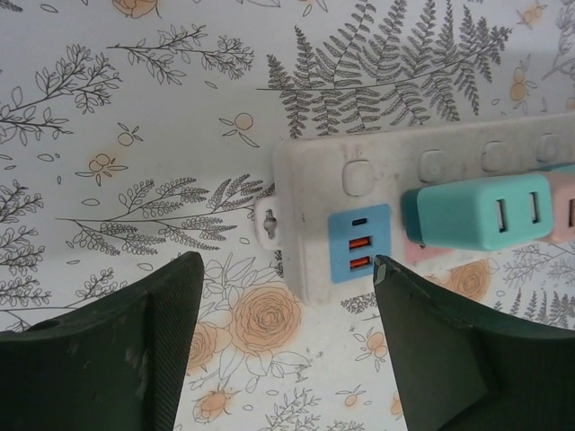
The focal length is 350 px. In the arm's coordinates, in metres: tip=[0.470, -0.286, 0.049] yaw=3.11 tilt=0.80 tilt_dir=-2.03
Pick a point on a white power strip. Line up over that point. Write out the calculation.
White power strip: at (326, 177)
Going straight down, the gripper lands at: (263, 244)
Gap right in the image ≈ 0.019 m
Gap up in the image ≈ 0.035 m
Image right, in the arm's axes = (cos(yaw), sin(yaw)) = (cos(3.11), sin(3.11)) = (-1.000, 0.032)
Image up, in the arm's axes = (-sin(yaw), cos(yaw)) = (-0.032, -1.000)
Move = gap right × image right + gap up × image up = 0.019 × (-1.000, 0.032) + 0.035 × (-0.032, -1.000) = (-0.020, -0.034) m
New position = tip + move = (0.470, -0.286) + (-0.020, -0.034) = (0.450, -0.320) m
Distance to move = √((-0.020)² + (-0.034)²) = 0.039 m
Already lined up (within 0.02 m)? 0.039 ≥ 0.02, so no
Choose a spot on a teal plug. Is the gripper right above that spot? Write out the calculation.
Teal plug: at (494, 213)
Going straight down, the gripper lands at: (263, 244)
Gap right in the image ≈ 0.065 m
Gap up in the image ≈ 0.022 m
Image right, in the arm's axes = (cos(yaw), sin(yaw)) = (cos(3.11), sin(3.11)) = (-1.000, 0.032)
Image up, in the arm's axes = (-sin(yaw), cos(yaw)) = (-0.032, -1.000)
Move = gap right × image right + gap up × image up = 0.065 × (-1.000, 0.032) + 0.022 × (-0.032, -1.000) = (-0.066, -0.020) m
New position = tip + move = (0.470, -0.286) + (-0.066, -0.020) = (0.404, -0.306) m
Distance to move = √((-0.066)² + (-0.020)²) = 0.069 m
Lined up (within 0.02 m)? 0.069 ≥ 0.02, so no
